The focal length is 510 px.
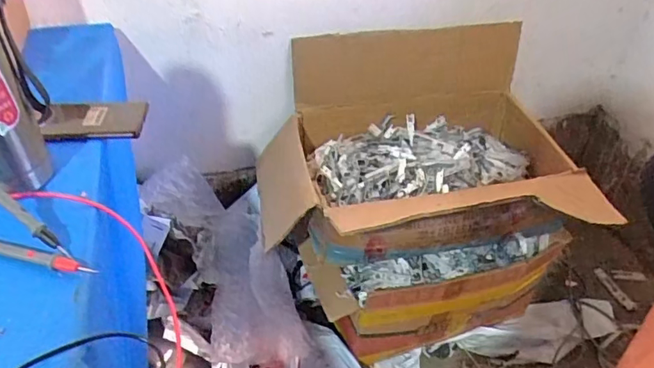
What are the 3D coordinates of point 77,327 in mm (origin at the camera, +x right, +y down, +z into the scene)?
(-185, 107, 384)

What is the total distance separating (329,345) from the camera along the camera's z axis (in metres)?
1.01

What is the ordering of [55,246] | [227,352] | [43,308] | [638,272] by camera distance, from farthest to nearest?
[638,272] → [227,352] → [55,246] → [43,308]

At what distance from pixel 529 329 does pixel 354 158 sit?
51.5cm

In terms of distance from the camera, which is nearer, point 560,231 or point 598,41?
point 560,231

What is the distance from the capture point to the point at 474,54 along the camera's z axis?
3.261 feet

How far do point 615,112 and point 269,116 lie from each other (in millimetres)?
865

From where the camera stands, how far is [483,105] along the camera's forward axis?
1.09m

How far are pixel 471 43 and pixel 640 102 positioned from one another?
1.882ft

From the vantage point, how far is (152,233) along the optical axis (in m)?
0.85

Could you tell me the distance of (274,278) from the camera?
925 millimetres

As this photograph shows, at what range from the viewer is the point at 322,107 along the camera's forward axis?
1.04 meters

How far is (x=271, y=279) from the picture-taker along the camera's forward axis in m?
0.92

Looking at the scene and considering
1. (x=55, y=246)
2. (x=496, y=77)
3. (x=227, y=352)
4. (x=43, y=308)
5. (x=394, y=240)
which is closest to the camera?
(x=43, y=308)

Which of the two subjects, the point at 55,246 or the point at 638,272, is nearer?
the point at 55,246

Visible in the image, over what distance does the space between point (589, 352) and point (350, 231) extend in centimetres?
67.1

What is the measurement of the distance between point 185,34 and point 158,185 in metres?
0.27

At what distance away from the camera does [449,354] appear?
1.05 metres

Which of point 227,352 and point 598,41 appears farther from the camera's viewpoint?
point 598,41

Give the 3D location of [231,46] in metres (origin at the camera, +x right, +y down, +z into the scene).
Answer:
(-0.175, -0.253, 0.945)

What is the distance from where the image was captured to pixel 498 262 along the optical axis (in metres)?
0.96

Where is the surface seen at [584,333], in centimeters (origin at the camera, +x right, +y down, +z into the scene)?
(53.6, 31.0, 103.5)

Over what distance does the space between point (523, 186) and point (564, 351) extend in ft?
1.45
